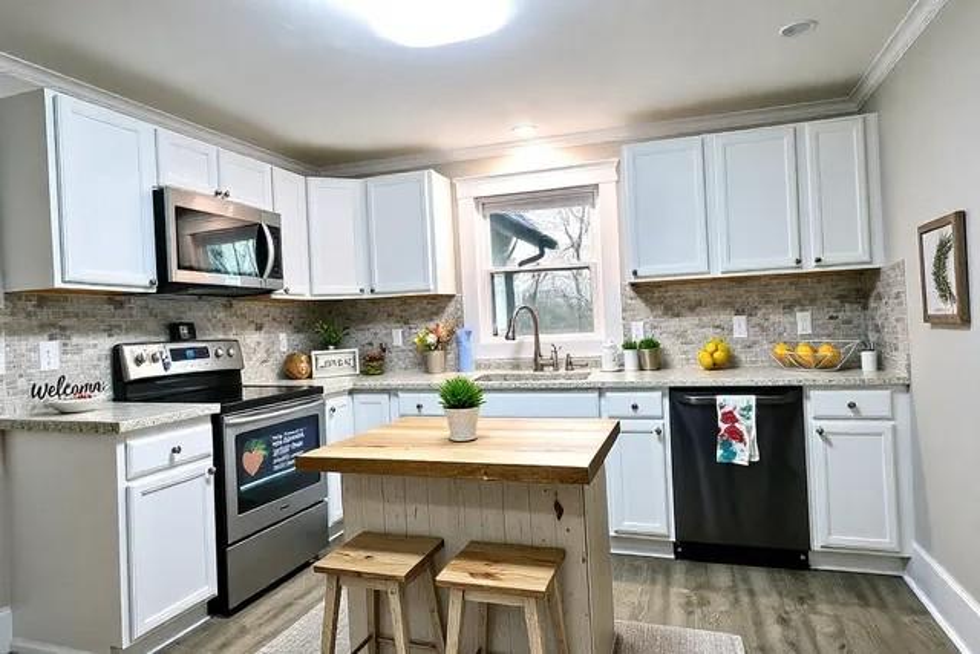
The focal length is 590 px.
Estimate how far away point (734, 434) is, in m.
2.807
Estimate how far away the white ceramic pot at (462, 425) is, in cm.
185.0
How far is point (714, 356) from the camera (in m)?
3.262
